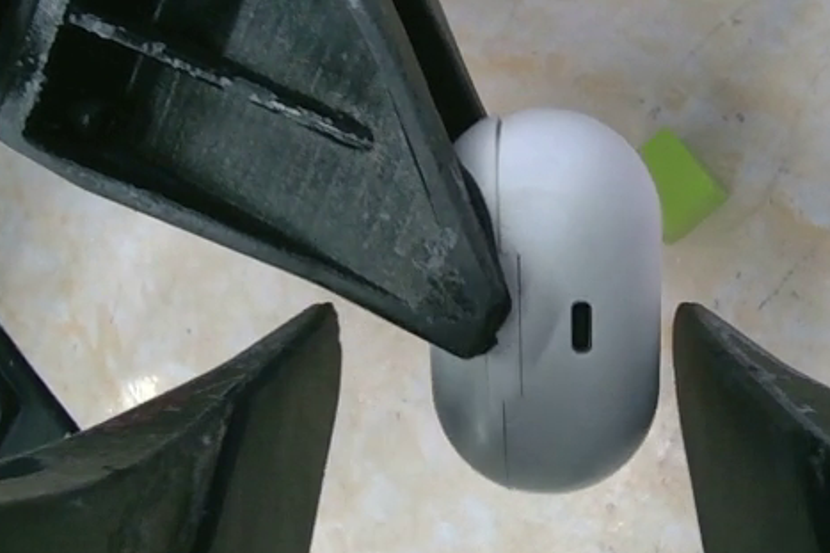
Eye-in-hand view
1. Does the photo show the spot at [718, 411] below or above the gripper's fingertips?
below
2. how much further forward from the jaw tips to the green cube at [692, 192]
0.071 meters
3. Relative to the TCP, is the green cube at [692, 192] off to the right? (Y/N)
Y
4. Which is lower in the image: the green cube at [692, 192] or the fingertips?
the fingertips
